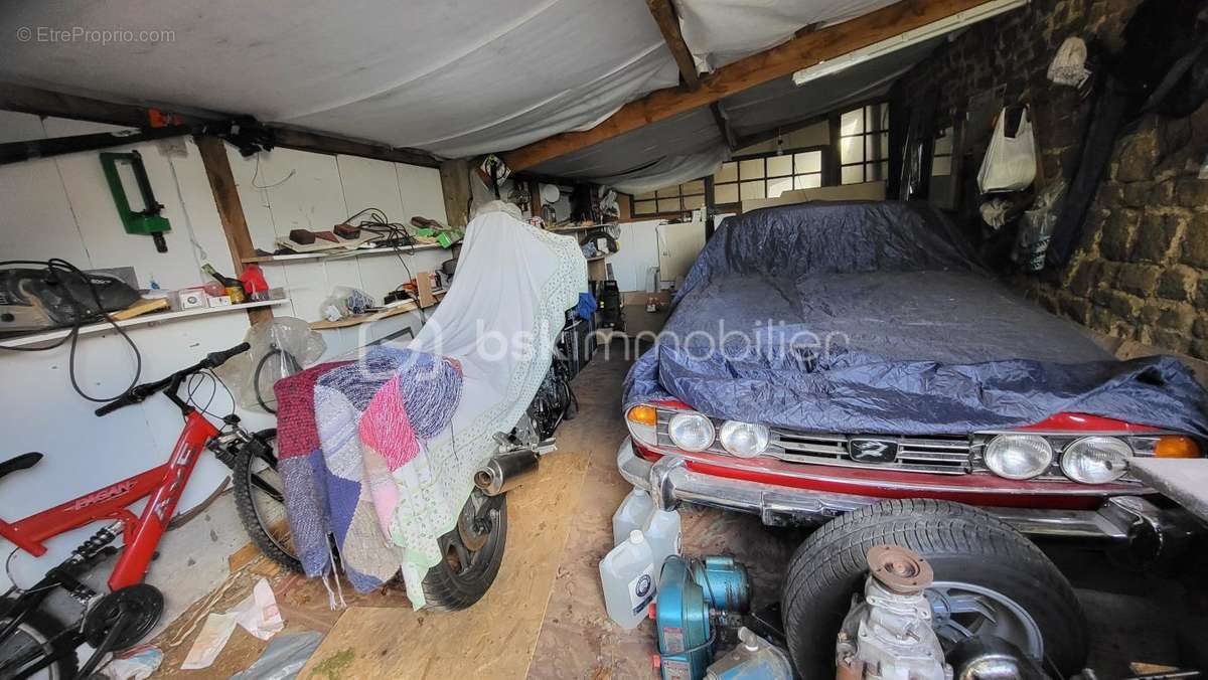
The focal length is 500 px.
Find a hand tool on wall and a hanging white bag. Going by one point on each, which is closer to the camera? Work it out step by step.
Hand tool on wall: at (145, 197), depth ≈ 164.9 cm
Hanging white bag: at (1009, 157), depth ≈ 227.4 cm
Depths: 164.9 < 227.4
Closer: hand tool on wall
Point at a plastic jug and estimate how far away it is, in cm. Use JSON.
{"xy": [628, 581], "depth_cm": 141.3}
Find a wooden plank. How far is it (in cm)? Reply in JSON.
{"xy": [229, 210], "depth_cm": 187.7}
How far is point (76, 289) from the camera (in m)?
1.46
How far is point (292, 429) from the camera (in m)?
1.28
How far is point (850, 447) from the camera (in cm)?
128.9
